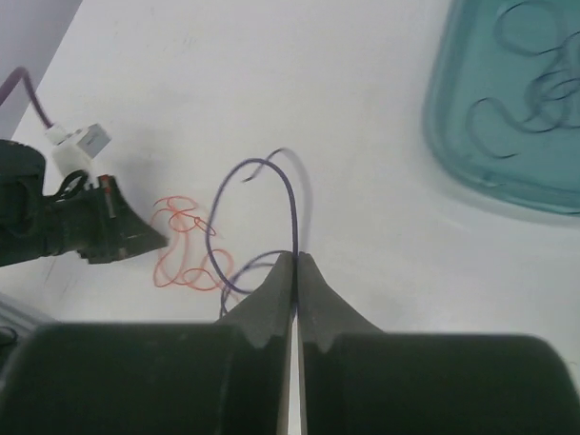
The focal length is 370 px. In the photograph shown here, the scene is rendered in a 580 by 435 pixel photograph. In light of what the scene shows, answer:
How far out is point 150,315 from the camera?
503 millimetres

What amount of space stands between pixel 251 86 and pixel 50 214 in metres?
0.338

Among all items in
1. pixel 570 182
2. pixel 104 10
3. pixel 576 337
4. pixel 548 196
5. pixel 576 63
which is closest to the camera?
pixel 548 196

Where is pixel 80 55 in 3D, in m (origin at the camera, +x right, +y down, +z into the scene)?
(-0.385, -0.298, 0.688)

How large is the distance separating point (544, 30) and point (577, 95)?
0.335 ft

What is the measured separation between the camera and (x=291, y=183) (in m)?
0.510

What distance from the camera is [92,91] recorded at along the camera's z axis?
65.2cm

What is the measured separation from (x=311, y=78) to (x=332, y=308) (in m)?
0.517

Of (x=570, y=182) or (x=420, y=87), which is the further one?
(x=420, y=87)

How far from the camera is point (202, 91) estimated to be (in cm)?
59.5

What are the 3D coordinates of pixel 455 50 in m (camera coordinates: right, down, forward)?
(0.198, -0.199, 0.439)

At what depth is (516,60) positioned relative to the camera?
0.473 meters

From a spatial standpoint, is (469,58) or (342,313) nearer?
(342,313)

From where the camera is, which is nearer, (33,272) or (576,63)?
(576,63)

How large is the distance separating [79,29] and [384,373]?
87.8 cm

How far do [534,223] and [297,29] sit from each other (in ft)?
1.444

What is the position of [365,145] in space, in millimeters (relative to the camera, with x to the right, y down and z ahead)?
(102, -98, 500)

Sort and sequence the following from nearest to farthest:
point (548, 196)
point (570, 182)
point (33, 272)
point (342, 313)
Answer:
point (342, 313) < point (548, 196) < point (570, 182) < point (33, 272)

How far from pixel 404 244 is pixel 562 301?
0.176 m

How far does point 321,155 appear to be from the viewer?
0.511 m

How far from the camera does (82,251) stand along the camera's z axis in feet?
1.441

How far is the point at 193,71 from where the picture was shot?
24.08 inches

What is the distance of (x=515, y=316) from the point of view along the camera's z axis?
39.7cm
